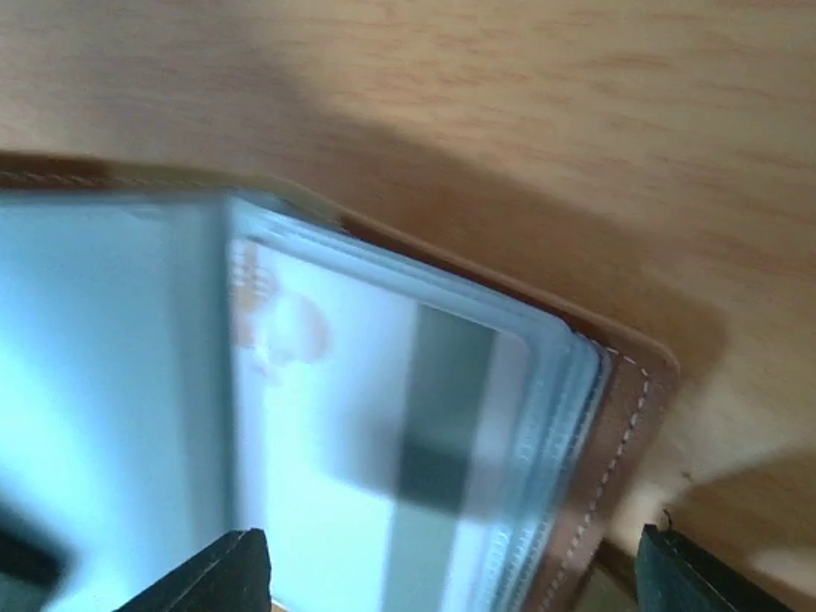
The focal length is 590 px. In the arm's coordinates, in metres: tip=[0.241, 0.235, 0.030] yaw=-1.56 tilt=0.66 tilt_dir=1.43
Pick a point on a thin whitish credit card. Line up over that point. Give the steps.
Thin whitish credit card: pixel (379, 399)
Spot straight below the gripper: (492, 527)
Gap right in the image: about -0.023 m
Gap up in the image: about 0.019 m
Image right, in the arm's axes = (cos(yaw), sin(yaw)) = (cos(-1.56), sin(-1.56)) = (0.011, -1.000)
Image up, in the arm's axes = (-sin(yaw), cos(yaw)) = (1.000, 0.011)
Move = gap right * image right + gap up * image up = -0.023 * (0.011, -1.000) + 0.019 * (1.000, 0.011) = (0.019, 0.023) m
Goal = tip + move = (0.241, 0.235) + (0.019, 0.023) = (0.260, 0.258) m
Length of the move = sqrt(0.019^2 + 0.023^2) = 0.030 m
Already lined up (within 0.02 m)? 0.030 >= 0.02, so no
